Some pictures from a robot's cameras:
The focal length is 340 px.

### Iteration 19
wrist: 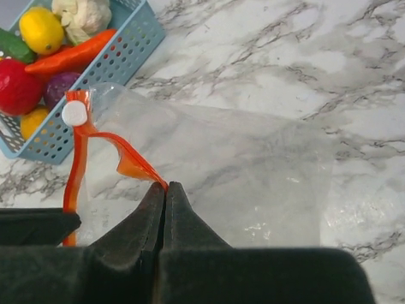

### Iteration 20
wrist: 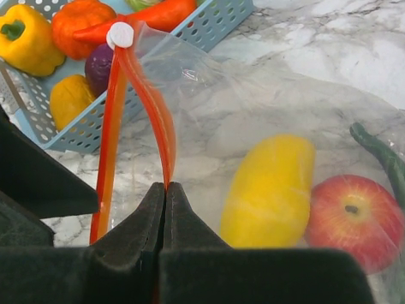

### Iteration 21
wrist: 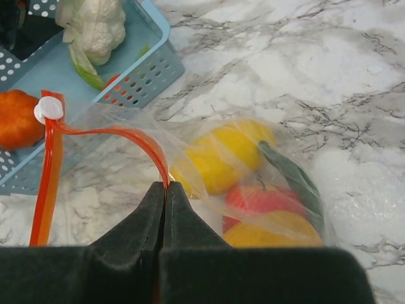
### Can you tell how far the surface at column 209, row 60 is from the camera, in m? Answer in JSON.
{"value_m": 0.426}

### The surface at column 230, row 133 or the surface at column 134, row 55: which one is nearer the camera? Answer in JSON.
{"value": "surface at column 230, row 133"}

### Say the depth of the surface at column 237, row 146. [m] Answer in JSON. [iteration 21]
{"value_m": 0.335}

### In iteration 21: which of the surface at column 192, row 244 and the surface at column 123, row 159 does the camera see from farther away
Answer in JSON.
{"value": "surface at column 123, row 159"}

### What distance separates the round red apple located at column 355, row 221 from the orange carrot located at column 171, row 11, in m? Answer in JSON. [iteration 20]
{"value_m": 0.269}

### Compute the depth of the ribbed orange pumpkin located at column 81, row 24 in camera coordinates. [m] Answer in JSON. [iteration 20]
{"value_m": 0.376}

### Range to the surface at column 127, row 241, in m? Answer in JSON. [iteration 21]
{"value_m": 0.082}

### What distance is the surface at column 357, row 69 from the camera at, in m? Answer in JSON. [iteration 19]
{"value_m": 0.405}

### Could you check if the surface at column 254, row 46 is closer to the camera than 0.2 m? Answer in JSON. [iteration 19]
{"value": false}

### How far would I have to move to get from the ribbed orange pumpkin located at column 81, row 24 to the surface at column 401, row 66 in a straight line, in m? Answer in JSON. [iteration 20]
{"value_m": 0.343}

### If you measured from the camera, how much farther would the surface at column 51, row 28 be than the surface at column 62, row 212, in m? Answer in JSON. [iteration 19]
{"value_m": 0.200}

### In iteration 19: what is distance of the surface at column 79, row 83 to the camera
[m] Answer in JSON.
{"value_m": 0.439}

